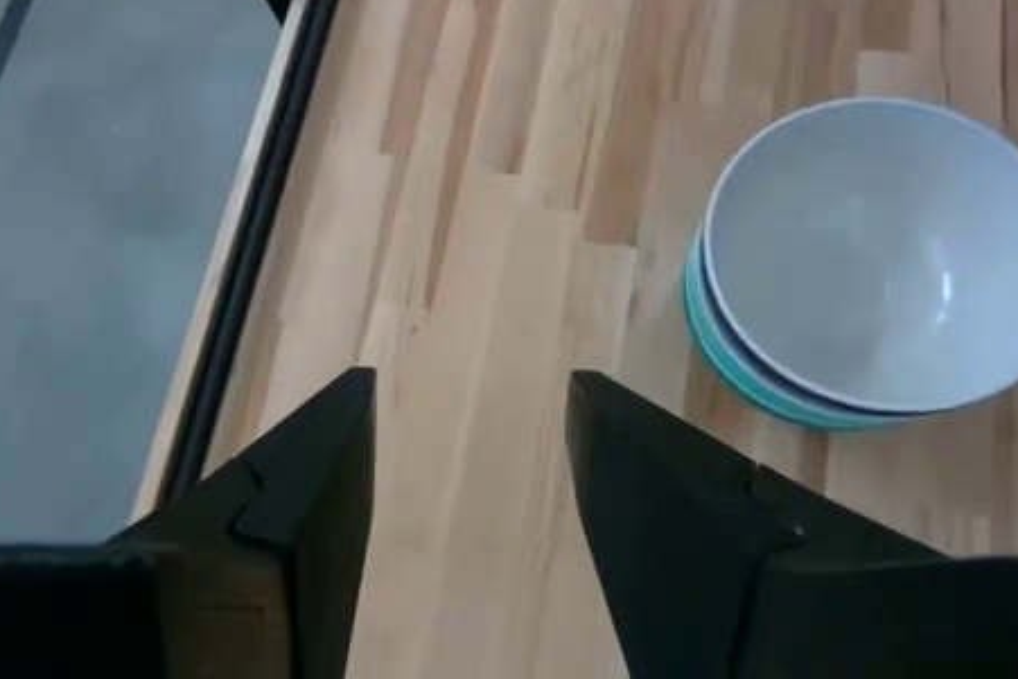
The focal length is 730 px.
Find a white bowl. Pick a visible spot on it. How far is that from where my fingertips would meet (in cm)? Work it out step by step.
Where the fingertips would meet: at (485, 407), depth ≈ 11.0 cm
White bowl: at (892, 249), depth ≈ 36.4 cm
Forward = object depth - fingertip depth = 36.4 - 11.0 = 25.4 cm
Right of the fingertips ≈ 22.8 cm
Down from the fingertips ≈ -3.4 cm
Straight-line distance = sqrt(forward^2 + right^2 + down^2) = sqrt(25.4^2 + 22.8^2 + (-3.4)^2) = 34.3 cm
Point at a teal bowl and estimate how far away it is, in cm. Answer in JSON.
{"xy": [757, 389], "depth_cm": 38.0}
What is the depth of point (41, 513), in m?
1.490
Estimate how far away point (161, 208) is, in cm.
165.9
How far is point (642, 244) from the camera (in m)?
0.515
